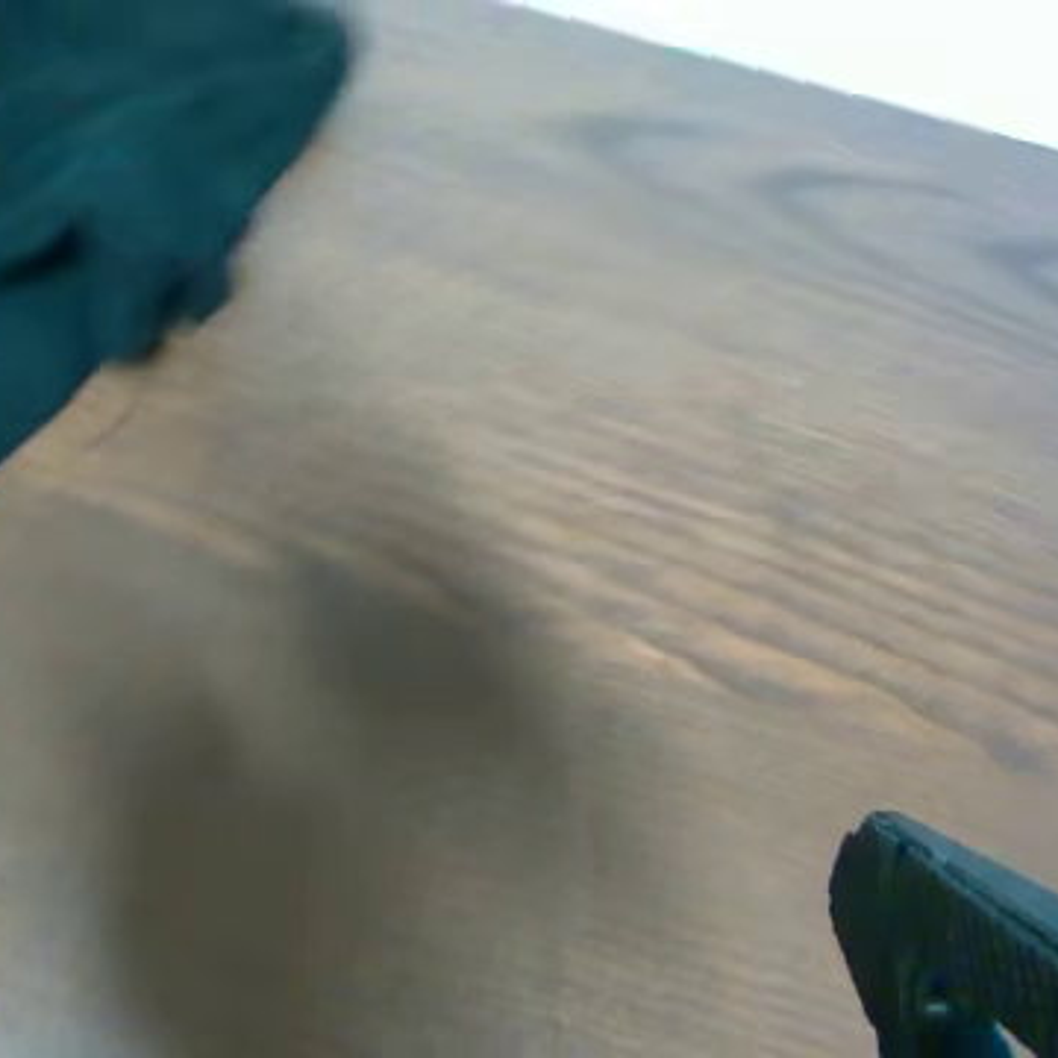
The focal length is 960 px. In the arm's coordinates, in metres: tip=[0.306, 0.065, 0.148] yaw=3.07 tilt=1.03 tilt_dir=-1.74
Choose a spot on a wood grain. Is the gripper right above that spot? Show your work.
Wood grain: at (706, 498)
Where the gripper would land: (274, 1022)
Error right in the image ≈ 0.137 m
Error up in the image ≈ 0.164 m
Image right, in the arm's axes = (cos(yaw), sin(yaw)) = (cos(3.07), sin(3.07)) = (-0.997, 0.072)
Image up, in the arm's axes = (-sin(yaw), cos(yaw)) = (-0.072, -0.997)
Move = error right * image right + error up * image up = 0.137 * (-0.997, 0.072) + 0.164 * (-0.072, -0.997) = (-0.148, -0.154) m
Target = tip + move = (0.306, 0.065) + (-0.148, -0.154) = (0.158, -0.089) m
Distance to move = sqrt((-0.148)^2 + (-0.154)^2) = 0.214 m
Lined up (within 0.02 m)? 0.214 >= 0.02, so no
